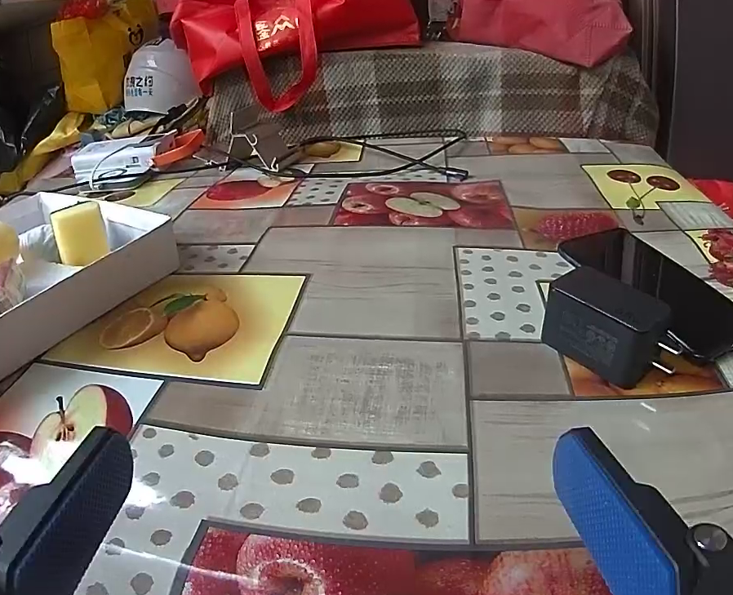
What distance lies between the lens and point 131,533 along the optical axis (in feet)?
0.568

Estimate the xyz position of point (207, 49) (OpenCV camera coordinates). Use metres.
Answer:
(-0.257, -0.406, 0.725)

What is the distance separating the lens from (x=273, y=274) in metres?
0.359

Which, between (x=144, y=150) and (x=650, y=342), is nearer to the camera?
(x=650, y=342)

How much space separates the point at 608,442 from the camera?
0.677 ft

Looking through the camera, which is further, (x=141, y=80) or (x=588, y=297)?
(x=141, y=80)

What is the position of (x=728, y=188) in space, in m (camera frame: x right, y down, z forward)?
(0.584, -0.169, 0.642)

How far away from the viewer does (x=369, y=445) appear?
21.8 cm

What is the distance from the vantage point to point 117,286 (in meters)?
0.317

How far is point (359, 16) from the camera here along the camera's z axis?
0.682 m

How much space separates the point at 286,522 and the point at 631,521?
14.2 centimetres

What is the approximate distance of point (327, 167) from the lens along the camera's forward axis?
0.585 metres

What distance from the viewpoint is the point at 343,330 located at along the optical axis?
297 mm

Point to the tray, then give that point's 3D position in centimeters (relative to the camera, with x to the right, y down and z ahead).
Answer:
(38, 318), at (-20.1, 1.4, 26.4)

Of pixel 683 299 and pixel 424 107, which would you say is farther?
pixel 424 107

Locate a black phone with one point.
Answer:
(658, 290)

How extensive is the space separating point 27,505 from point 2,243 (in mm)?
334

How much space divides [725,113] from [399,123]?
54.8cm

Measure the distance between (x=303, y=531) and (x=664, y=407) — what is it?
184 millimetres

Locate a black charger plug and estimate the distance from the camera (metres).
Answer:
(605, 326), 0.235 metres
